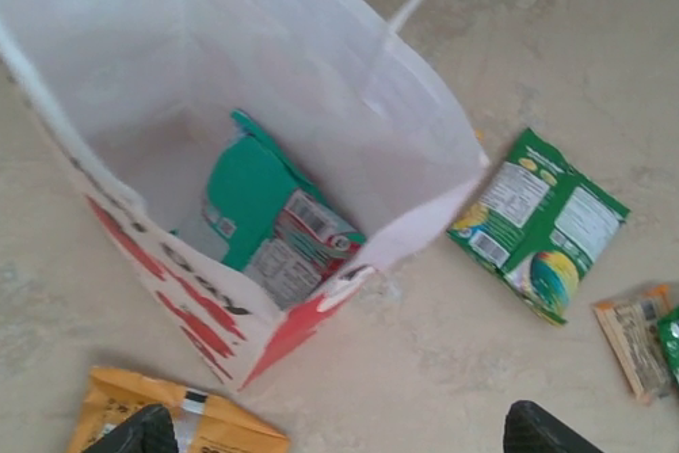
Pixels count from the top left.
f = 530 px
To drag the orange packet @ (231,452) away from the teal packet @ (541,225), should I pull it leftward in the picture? yes
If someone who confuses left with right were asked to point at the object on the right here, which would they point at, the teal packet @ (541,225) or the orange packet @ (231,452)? the orange packet
